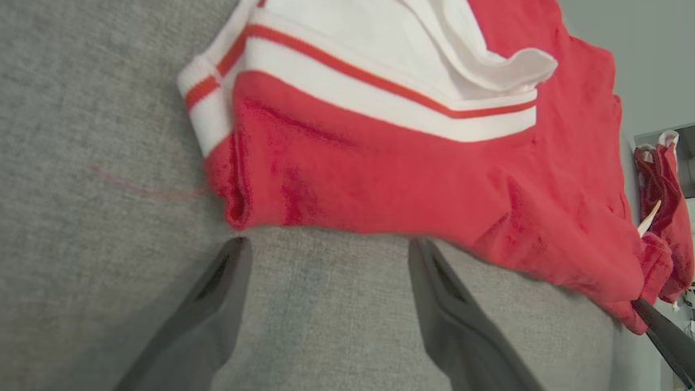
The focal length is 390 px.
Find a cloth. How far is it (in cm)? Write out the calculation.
Location: (656, 158)
Opposite edges: (655, 147), (677, 298)
Span in pixels = √((677 − 655)² + (298 − 147)²) = 153 px
Physical span ≈ 19.0 cm
Distance from the camera = focal length × physical span / span in pixels = 390 × 19.0 / 153 = 48.4 cm
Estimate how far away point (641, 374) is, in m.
0.42
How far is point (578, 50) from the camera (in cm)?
31.6
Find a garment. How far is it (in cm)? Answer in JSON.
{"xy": [405, 107], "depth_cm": 12.6}
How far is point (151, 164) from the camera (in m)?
0.10
